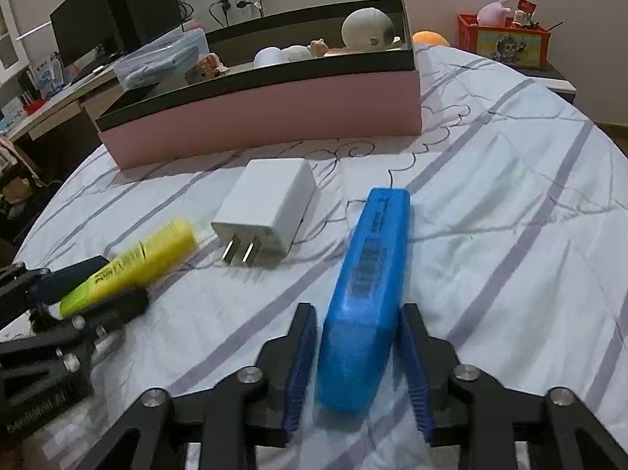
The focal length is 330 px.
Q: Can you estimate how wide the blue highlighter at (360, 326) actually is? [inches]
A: 1.0
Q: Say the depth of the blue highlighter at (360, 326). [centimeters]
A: 10.8
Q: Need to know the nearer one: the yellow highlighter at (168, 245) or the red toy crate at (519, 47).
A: yellow highlighter
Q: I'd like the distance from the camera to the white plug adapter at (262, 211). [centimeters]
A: 14.9
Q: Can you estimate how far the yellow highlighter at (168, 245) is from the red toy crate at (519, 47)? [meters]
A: 1.229
